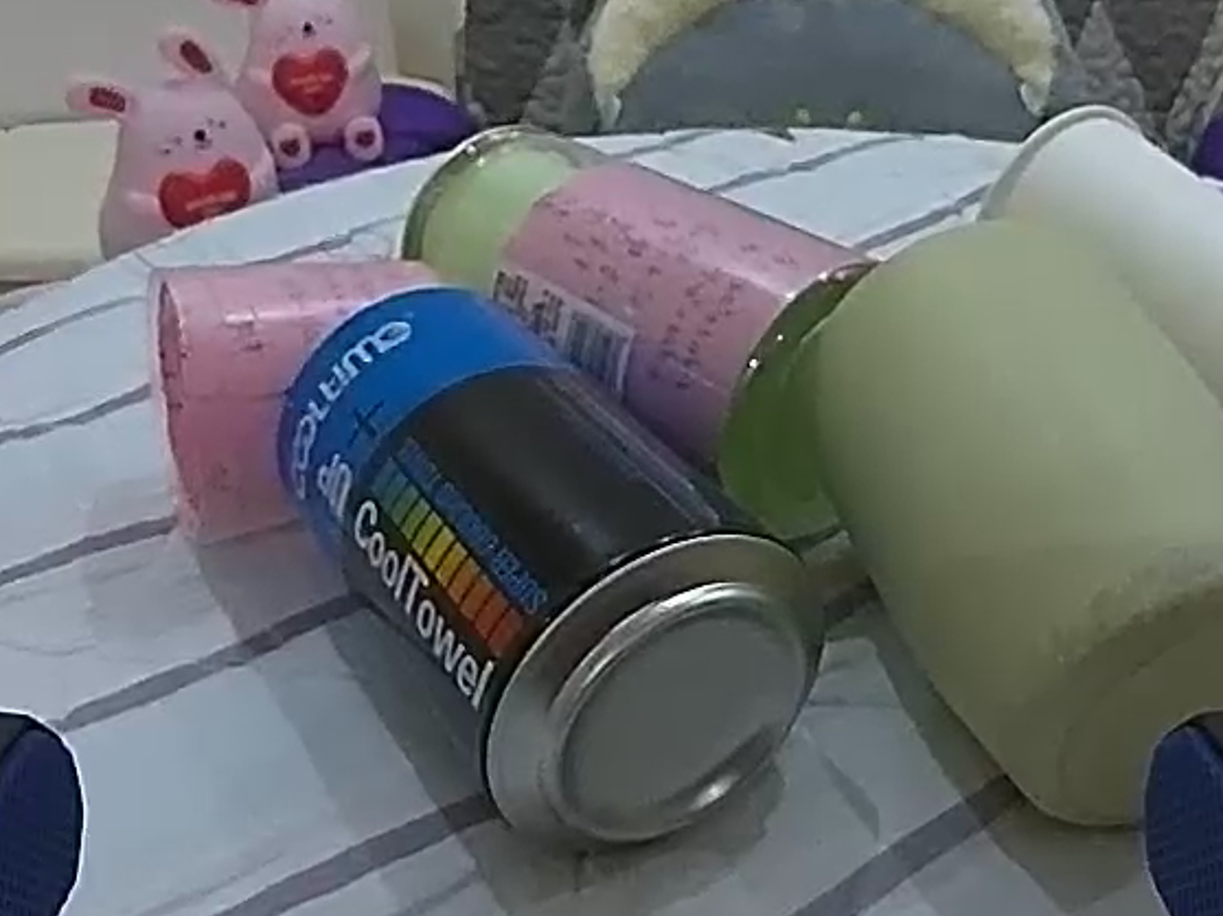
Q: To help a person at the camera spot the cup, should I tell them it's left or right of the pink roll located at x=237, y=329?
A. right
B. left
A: A. right
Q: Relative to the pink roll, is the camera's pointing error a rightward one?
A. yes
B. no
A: A. yes
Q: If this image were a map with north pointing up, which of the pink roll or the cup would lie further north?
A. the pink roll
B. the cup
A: A. the pink roll
